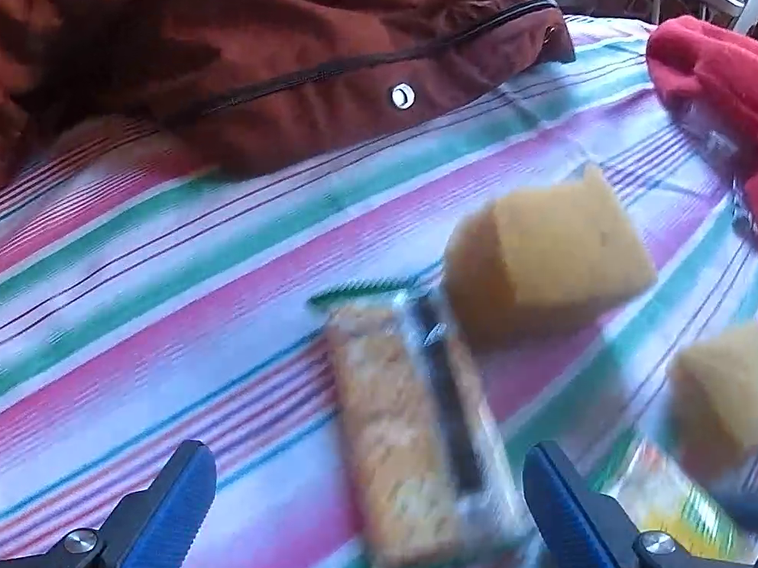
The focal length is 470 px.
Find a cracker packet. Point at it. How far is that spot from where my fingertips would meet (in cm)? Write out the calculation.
Where the fingertips would meet: at (368, 438), depth: about 13.1 cm
Cracker packet: at (437, 494), depth: about 13.8 cm
Forward = object depth - fingertip depth = 13.8 - 13.1 = 0.7 cm
Right of the fingertips: about 2.1 cm
Down from the fingertips: about 2.0 cm
Distance = sqrt(forward^2 + right^2 + down^2) = sqrt(0.7^2 + 2.1^2 + 2.0^2) = 3.0 cm
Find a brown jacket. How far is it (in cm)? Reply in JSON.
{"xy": [280, 25], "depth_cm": 20.0}
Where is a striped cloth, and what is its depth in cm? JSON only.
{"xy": [118, 308], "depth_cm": 17.3}
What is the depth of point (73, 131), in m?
0.220
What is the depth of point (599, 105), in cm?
28.4
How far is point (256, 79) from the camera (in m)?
0.199
